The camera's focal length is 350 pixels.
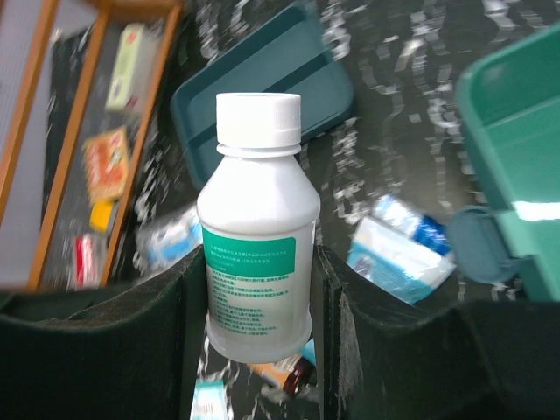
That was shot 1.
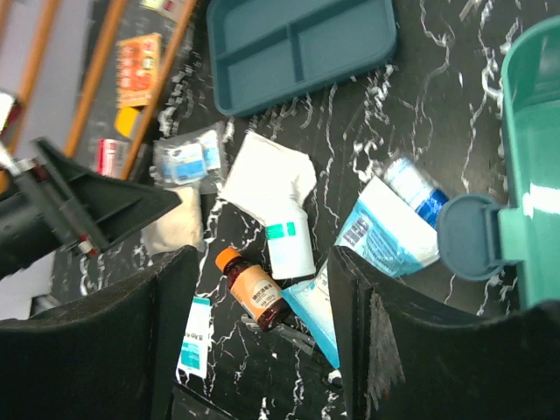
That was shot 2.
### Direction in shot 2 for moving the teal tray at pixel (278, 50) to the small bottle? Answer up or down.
down

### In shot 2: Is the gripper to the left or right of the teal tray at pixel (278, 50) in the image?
left

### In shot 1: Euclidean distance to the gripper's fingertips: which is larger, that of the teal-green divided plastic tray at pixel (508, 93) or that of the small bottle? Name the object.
teal-green divided plastic tray

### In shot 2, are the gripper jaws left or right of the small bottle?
right

